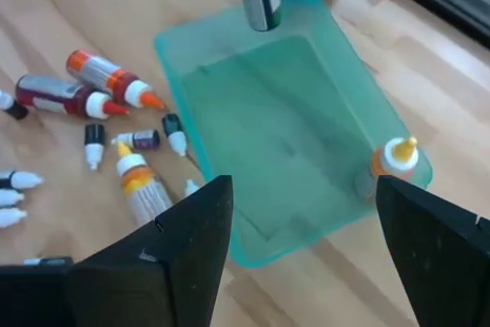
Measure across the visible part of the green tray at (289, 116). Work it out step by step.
Actual span ≈ 22.1 cm
Edges: (196, 154), (378, 88)
Span in pixels = √((378 - 196)² + (154 - 88)²) = 194 px
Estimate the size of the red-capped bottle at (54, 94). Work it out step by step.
Actual span ≈ 11.5 cm
Edges: (15, 87), (124, 108)
Span in pixels = √((124 - 15)² + (108 - 87)²) = 111 px
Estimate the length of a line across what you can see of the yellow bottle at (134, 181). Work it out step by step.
Actual span ≈ 3.0 cm
Edges: (123, 187), (153, 172)
Span in pixels = √((153 - 123)² + (187 - 172)²) = 34 px
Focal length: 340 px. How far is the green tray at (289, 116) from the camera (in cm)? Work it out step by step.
Depth = focal length × actual span / span in pixels = 340 × 22.1 / 194 = 38.7 cm
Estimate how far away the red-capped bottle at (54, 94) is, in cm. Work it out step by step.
Depth = focal length × actual span / span in pixels = 340 × 11.5 / 111 = 35.2 cm
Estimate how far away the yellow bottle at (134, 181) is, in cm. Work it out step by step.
Depth = focal length × actual span / span in pixels = 340 × 3.0 / 34 = 30.0 cm
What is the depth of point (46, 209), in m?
0.340
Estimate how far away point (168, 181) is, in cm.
35.4
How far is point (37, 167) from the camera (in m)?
0.359
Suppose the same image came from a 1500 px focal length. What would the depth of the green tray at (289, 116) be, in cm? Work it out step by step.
Depth = focal length × actual span / span in pixels = 1500 × 22.1 / 194 = 170.9 cm
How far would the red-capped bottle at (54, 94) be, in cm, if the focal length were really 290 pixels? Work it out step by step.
Depth = focal length × actual span / span in pixels = 290 × 11.5 / 111 = 30.0 cm
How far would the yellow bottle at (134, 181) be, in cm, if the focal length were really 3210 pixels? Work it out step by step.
Depth = focal length × actual span / span in pixels = 3210 × 3.0 / 34 = 283.2 cm
